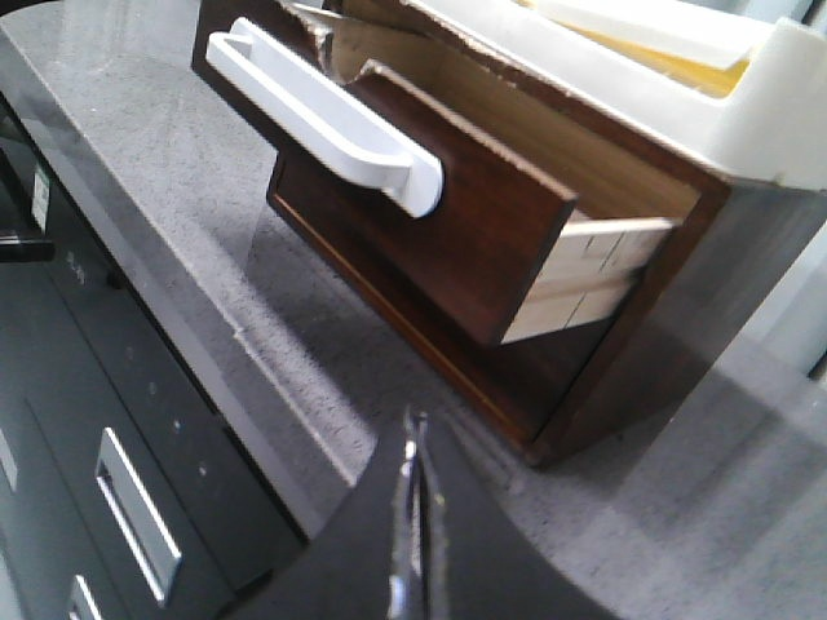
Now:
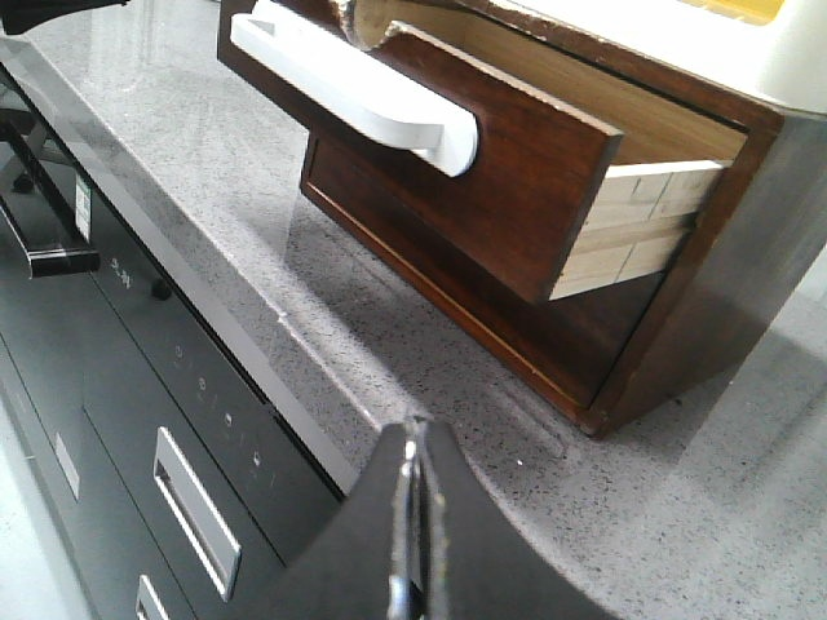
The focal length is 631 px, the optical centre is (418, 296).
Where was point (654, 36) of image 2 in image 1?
[618, 94]
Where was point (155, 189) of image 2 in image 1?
[118, 189]
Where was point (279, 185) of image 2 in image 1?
[246, 194]
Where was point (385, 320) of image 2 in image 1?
[343, 341]
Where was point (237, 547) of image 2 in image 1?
[177, 554]
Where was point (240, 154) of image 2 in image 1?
[209, 158]
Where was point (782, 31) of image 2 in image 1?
[735, 104]
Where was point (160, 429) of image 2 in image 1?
[106, 429]
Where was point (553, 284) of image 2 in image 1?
[505, 329]
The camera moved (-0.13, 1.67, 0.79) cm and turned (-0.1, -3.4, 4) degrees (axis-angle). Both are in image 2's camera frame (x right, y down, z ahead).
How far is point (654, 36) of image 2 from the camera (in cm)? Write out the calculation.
Match in image 1: (618, 94)
Lens distortion: small
With the camera's turn undone = (618, 94) rotated by (0.1, 3.4, -4) degrees = (645, 74)
Shift in y = 74 - 36 = 38 px
Pixels from centre = 74 - 296 = -222 px
Depth = (focal length * move down - pixels from centre * move ahead) / shift = (631 * 1.67 - (-222) * 0.79) / 38 = (1053.77 - (-175.38)) / 38 = 1229.15 / 38 = 32.3 cm
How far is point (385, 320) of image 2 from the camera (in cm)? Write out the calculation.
Match in image 1: (343, 341)
Lens distortion: small
With the camera's turn undone = (343, 341) rotated by (0.1, 3.4, -4) degrees = (384, 343)
Shift in y = 343 - 320 = 23 px
Pixels from centre = 343 - 296 = 47 px
Depth = (focal length * move down - pixels from centre * move ahead) / shift = (631 * 1.67 - 47 * 0.79) / 23 = (1053.77 - 37.13) / 23 = 1016.64 / 23 = 44.2 cm
